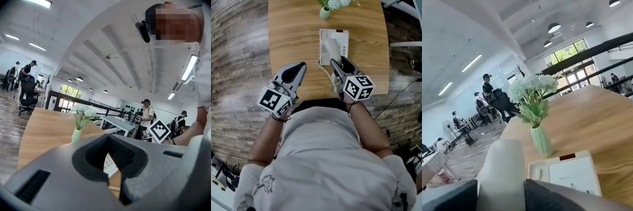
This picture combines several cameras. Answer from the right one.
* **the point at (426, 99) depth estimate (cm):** 437
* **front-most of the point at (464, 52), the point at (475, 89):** point at (464, 52)
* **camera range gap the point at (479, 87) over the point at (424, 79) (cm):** 189
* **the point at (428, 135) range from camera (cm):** 381
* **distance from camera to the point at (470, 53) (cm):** 486
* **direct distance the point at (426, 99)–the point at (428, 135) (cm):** 203
